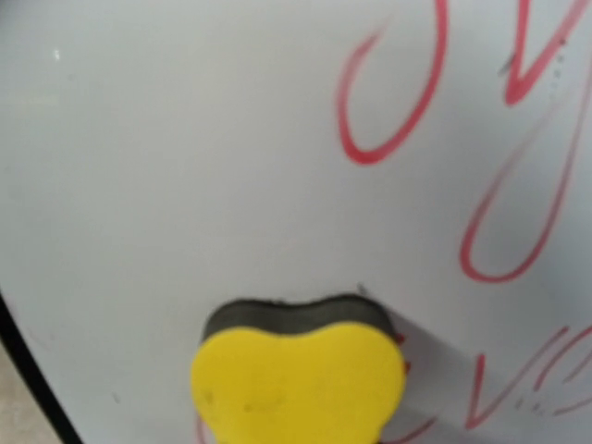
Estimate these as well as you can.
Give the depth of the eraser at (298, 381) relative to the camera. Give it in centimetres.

7.7 cm

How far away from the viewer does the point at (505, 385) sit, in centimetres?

10.7 cm

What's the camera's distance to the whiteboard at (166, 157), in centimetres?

8.6 cm

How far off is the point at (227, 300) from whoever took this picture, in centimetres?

9.3 cm

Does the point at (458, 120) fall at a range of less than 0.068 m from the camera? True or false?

False

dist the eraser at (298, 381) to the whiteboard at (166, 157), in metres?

0.046 m

